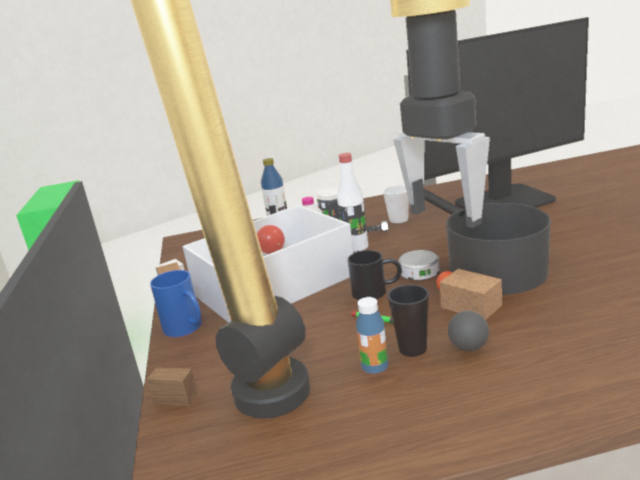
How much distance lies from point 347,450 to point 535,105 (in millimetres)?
1073

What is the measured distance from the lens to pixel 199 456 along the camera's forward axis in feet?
2.778

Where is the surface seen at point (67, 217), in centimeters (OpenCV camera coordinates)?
(-59.1, -5.3, 139.5)

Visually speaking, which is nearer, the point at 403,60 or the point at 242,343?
the point at 242,343

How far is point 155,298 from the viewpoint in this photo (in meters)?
1.146

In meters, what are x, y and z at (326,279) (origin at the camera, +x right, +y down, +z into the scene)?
(0.014, 0.084, 1.268)

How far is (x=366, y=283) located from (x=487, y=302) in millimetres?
238

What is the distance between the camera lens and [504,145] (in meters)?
1.526

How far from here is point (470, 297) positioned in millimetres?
1073

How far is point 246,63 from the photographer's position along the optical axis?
462.5 centimetres

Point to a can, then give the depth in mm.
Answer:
[419,265], 1232 mm

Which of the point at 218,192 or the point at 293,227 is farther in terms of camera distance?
the point at 293,227

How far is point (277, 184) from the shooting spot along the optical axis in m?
1.594

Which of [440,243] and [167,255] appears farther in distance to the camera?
[167,255]

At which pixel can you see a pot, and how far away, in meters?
(499, 256), 1.115 meters

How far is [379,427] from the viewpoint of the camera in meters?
0.852

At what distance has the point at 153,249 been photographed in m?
4.066

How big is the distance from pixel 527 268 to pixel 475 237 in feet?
0.632

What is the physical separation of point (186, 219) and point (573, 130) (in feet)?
11.218
